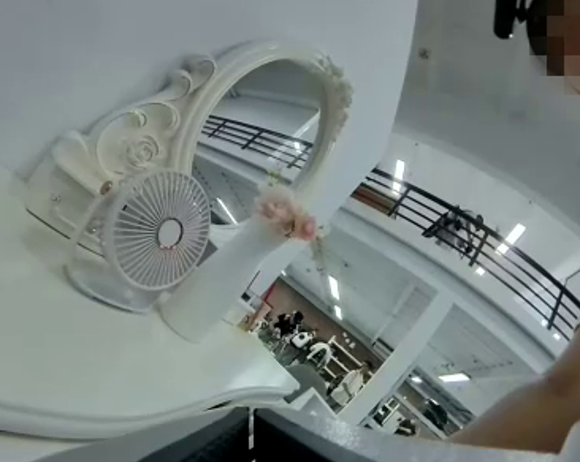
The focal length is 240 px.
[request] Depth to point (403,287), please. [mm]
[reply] around 3365 millimetres
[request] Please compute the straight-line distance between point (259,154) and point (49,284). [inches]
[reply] around 194.0 inches
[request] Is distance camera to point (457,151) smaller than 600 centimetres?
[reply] yes
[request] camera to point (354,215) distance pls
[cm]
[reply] around 335.9 centimetres
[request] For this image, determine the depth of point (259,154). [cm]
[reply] around 481.6 centimetres
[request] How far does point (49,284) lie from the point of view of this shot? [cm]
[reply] around 16.2 centimetres
